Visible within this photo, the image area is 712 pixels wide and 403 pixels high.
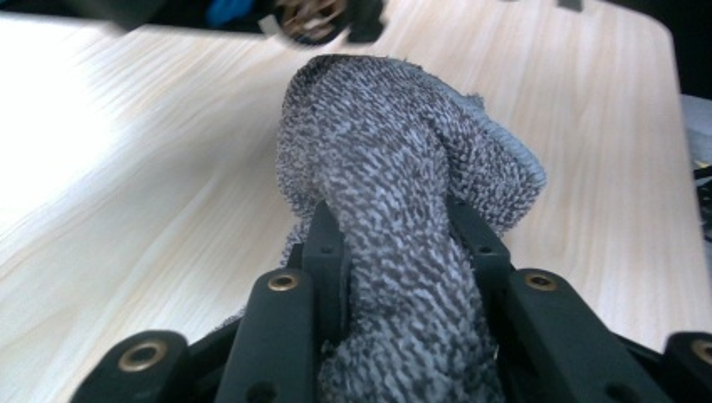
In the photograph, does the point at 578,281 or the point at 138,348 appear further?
the point at 578,281

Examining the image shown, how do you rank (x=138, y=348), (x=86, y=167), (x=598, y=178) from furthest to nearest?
(x=598, y=178), (x=86, y=167), (x=138, y=348)

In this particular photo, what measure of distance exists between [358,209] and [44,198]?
0.497ft

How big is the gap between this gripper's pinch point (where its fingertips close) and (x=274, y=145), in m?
0.093

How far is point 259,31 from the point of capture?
0.299 feet

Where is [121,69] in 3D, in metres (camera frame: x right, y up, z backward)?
(-0.127, 0.072, -0.196)

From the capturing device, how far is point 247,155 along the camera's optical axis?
0.581 feet

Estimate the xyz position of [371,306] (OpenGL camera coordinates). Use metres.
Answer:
(0.003, -0.018, -0.065)

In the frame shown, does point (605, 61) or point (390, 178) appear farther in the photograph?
point (605, 61)

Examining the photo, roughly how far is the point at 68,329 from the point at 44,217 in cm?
5.0

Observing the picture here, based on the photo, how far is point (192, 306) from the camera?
136 mm

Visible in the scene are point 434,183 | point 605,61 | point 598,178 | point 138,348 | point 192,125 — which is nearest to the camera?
point 138,348

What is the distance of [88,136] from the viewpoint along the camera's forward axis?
0.556 ft

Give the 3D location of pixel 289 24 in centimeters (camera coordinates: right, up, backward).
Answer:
(-1.7, 4.5, -9.3)

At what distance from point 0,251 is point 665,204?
1.024 feet

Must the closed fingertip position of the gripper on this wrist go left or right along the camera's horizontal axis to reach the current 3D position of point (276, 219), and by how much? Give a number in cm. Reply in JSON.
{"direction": "left", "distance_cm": 4.5}

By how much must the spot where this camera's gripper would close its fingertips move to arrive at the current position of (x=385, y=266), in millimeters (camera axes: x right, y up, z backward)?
(-4, -4, 48)

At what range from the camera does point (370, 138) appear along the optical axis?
0.271 ft

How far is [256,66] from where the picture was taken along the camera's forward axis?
213 mm

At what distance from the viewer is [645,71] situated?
27.3 cm

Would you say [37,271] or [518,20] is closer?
[37,271]

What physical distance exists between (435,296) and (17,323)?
0.482 ft

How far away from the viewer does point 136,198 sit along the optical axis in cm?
15.6

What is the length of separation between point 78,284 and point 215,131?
8.8 centimetres

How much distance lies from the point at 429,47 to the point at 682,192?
0.175m

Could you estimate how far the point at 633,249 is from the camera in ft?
0.589

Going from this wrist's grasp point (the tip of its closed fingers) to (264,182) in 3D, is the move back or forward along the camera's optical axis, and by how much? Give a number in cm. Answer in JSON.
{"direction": "forward", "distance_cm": 5.7}
